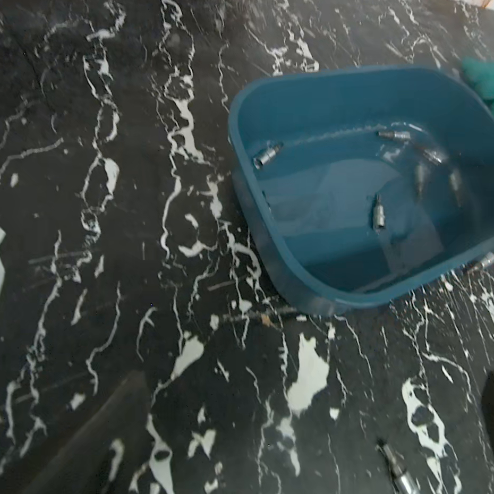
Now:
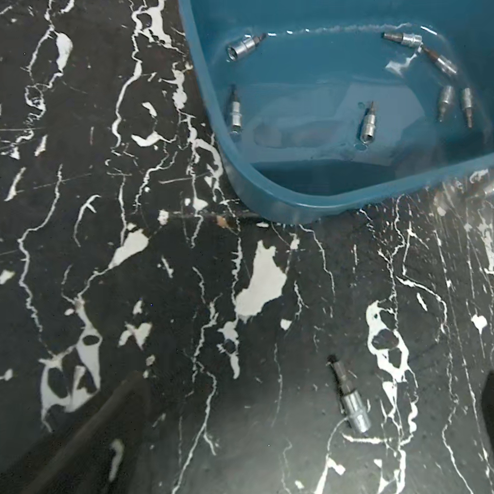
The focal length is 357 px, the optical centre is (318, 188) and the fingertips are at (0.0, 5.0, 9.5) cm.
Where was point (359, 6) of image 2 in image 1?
[357, 113]
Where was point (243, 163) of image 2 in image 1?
[296, 266]
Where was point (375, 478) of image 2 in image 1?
out of view
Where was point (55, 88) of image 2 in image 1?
[107, 210]
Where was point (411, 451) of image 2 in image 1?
out of view
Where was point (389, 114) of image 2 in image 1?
[393, 204]
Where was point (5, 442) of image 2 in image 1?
out of view
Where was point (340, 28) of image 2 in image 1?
[342, 132]
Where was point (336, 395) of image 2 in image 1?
[388, 478]
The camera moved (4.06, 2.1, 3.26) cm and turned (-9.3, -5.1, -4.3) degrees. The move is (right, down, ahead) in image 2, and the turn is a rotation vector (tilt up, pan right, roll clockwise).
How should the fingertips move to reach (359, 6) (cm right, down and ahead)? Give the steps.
Same point in image 1: (357, 113)
Lens distortion: small, but non-square pixels can throw off triangulation
Depth by eye ≈ 28.5 cm
Right of the camera ≈ 3.2 cm
Down from the camera ≈ -13.6 cm
Offset = (right, down, depth) − fingertips = (3.2, -13.6, 28.5) − (0.0, 5.0, 9.5) = (3.2, -18.6, 19.0) cm
Between the fingers? no
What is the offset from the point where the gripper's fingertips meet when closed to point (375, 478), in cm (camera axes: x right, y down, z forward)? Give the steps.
Same point in image 1: out of view, so can't triangulate
Depth by eye ≈ 18.8 cm
Right of the camera ≈ 3.0 cm
Down from the camera ≈ 14.3 cm
Offset = (right, down, depth) − fingertips = (3.0, 14.3, 18.8) − (0.0, 5.0, 9.5) = (3.0, 9.3, 9.3) cm
Between the fingers? no
